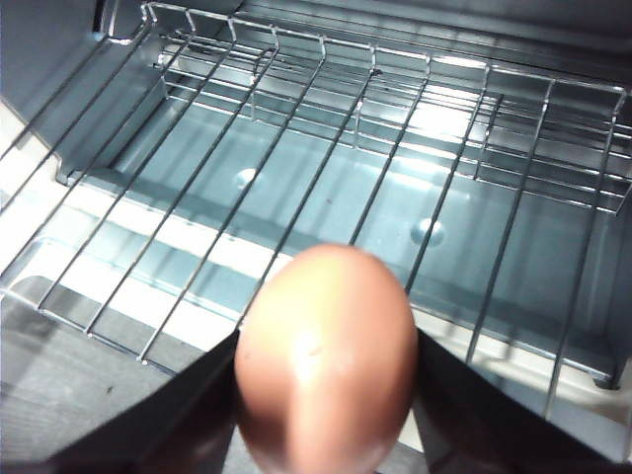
How far does the egg near [326, 360] lie from the point of view of this shot? Answer in inches. Leave out the unit.
3
What's the depth of the rack near [326, 159] in this frame? Answer in inches. Leave out the unit.
9
Determine whether the point at [286, 291] is positioned at a distance of less than 5 inches from the camera.
yes
Now determine: the point at [17, 155] or the point at [234, 371], which is farther from the camera?
point at [17, 155]
Find the depth of the point at [280, 392]. Answer in inches. Leave out the unit.
3
How far off is the point at [116, 220] from whoever took this picture? Answer in inches. Leave out the unit.
9
Estimate how far the point at [116, 220] lies from the egg near [326, 360] in the physical scene. Answer in inches. Leave out the unit.
7
If you measured straight from the rack near [326, 159] to the point at [123, 197] with a ruler, what would you get? Answer in inches. Leave out the unit.
4
